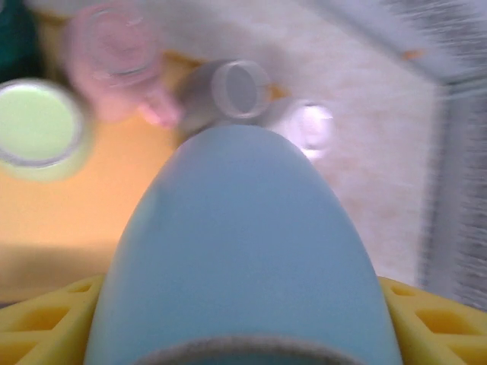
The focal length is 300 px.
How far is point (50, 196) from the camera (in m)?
0.287
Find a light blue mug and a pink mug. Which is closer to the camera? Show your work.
Light blue mug: pixel (240, 247), depth ≈ 6.4 cm
Pink mug: pixel (112, 61), depth ≈ 21.1 cm
Comparison: 6.4 < 21.1
Closer: light blue mug
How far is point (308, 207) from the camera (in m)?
0.079
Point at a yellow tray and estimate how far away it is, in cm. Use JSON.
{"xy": [62, 227], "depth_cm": 29.3}
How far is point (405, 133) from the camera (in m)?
0.572
